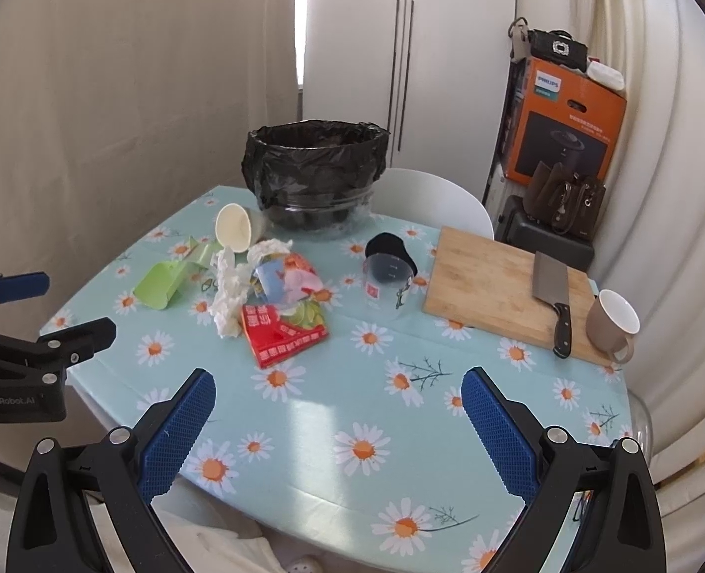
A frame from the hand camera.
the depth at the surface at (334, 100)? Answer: About 133.0 centimeters
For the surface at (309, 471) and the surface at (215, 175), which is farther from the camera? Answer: The surface at (215, 175)
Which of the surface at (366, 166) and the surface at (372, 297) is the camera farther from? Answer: The surface at (366, 166)
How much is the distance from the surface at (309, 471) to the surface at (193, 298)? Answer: About 31.3 centimeters
